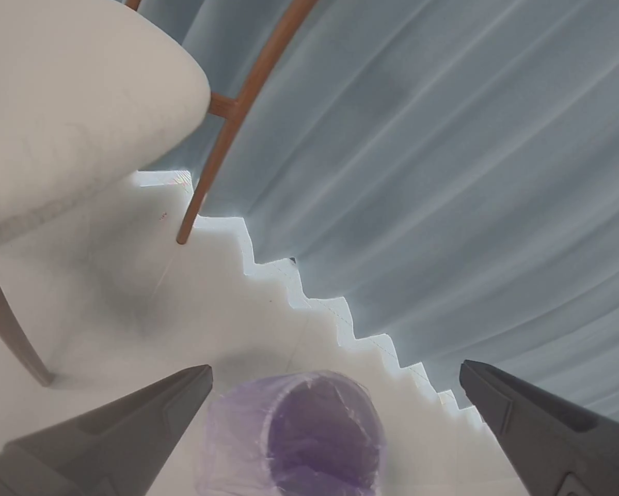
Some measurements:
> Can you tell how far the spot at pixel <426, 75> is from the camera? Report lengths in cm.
35.5 centimetres
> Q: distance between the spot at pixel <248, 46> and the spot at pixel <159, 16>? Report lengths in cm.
19.1 centimetres
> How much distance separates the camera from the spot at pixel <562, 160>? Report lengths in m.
0.389 metres
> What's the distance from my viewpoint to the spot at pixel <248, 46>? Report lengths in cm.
44.3 centimetres
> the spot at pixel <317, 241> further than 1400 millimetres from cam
No
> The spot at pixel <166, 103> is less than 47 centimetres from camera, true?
Yes
